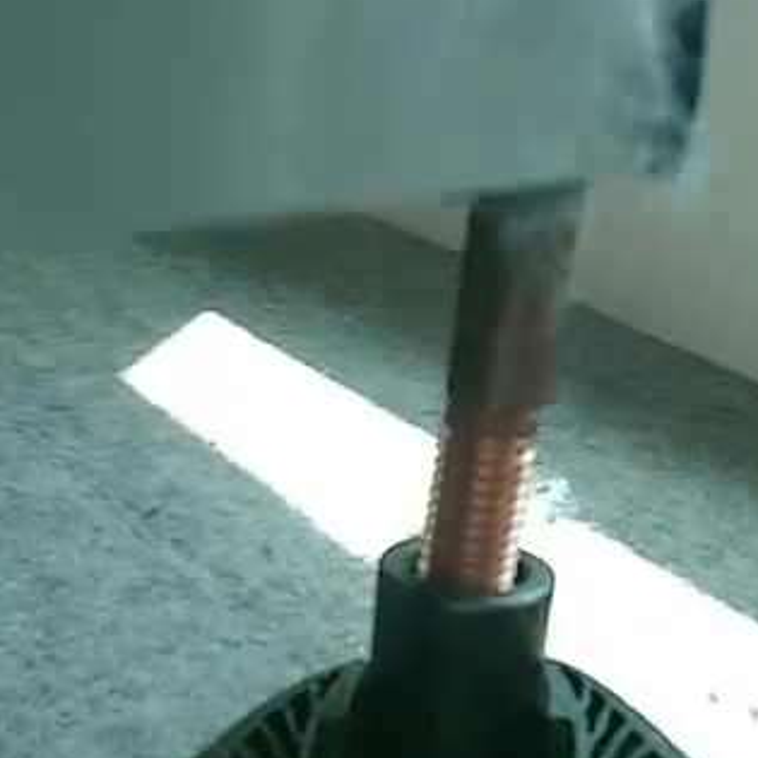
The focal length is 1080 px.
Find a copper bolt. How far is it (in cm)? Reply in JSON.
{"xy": [518, 246], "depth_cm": 9.9}
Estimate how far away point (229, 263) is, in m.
0.601
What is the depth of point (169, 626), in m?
0.334
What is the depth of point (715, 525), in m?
0.420
